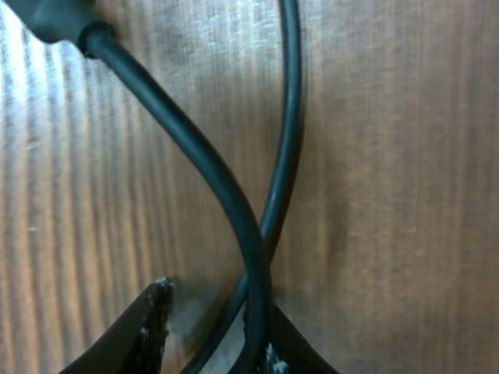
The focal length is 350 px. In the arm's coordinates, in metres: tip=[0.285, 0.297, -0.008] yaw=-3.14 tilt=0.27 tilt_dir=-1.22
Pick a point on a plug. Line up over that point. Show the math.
Plug: pixel (53, 7)
Going straight down, the gripper lands at: (207, 294)
Offset right in the picture ≈ -0.032 m
Offset up in the picture ≈ 0.073 m
Picture right, in the arm's axes = (cos(yaw), sin(yaw)) = (cos(-3.14), sin(-3.14)) = (-1.000, -0.002)
Picture up, in the arm's axes = (-sin(yaw), cos(yaw)) = (0.002, -1.000)
Move = offset right · picture right + offset up · picture up = -0.032 · (-1.000, -0.002) + 0.073 · (0.002, -1.000) = (0.032, -0.073) m
New position = tip + move = (0.285, 0.297) + (0.032, -0.073) = (0.317, 0.224) m
Length of the move = √(0.032² + (-0.073)²) = 0.080 m
Lined up before moving (within 0.02 m)? 0.080 ≥ 0.02, so no
